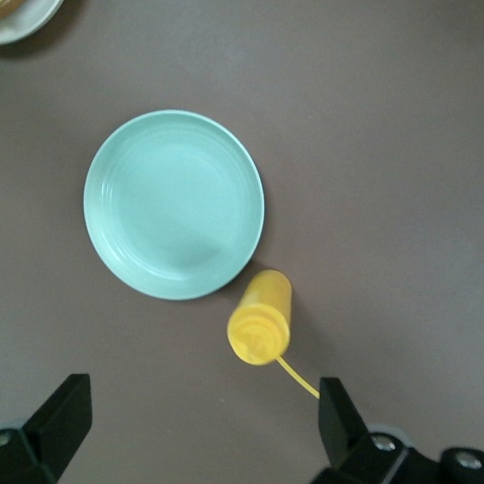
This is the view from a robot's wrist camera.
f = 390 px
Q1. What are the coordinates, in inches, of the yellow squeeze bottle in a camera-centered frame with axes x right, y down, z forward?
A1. (0.7, 2.3, 11.4)

